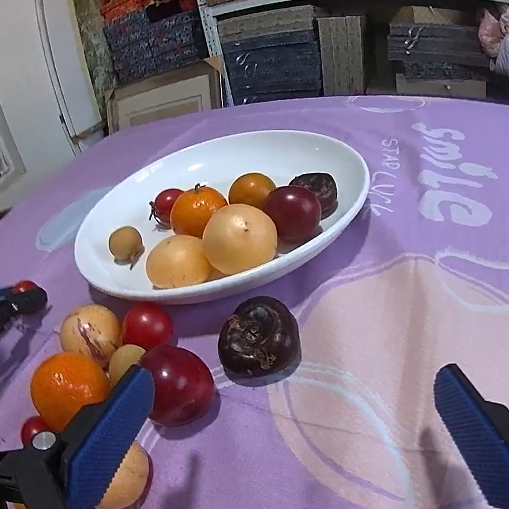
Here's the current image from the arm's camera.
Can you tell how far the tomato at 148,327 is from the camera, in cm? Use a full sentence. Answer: The distance from the camera to the tomato at 148,327 is 18.4 cm.
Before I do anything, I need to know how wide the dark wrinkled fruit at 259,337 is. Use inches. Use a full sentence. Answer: The true width of the dark wrinkled fruit at 259,337 is 1.6 in.
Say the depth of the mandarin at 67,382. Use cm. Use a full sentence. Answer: Looking through the camera, the mandarin at 67,382 is about 13.8 cm away.
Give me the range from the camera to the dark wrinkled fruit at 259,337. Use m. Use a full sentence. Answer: Looking through the camera, the dark wrinkled fruit at 259,337 is about 0.173 m away.
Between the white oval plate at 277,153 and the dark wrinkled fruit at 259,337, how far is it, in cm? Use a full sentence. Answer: distance from the dark wrinkled fruit at 259,337 to the white oval plate at 277,153 is roughly 23.8 cm
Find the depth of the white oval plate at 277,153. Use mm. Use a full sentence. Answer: Along the camera's viewing axis, the white oval plate at 277,153 is 349 mm out.
